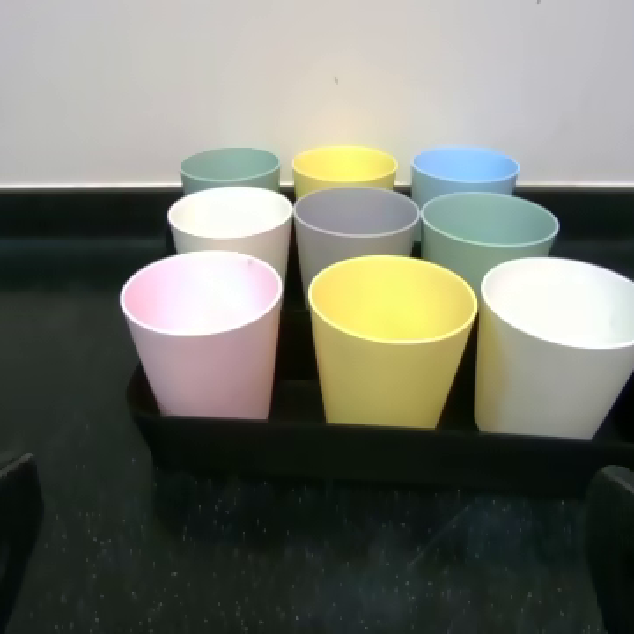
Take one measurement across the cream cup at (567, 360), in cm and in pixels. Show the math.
Physical span ≈ 8.9 cm
Edge pixels: (564, 437), (572, 261)
Span in the image = √((572 − 564)² + (437 − 261)²) = 176 px
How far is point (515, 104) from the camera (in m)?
0.48
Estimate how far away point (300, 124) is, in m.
0.50
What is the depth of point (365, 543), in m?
0.26
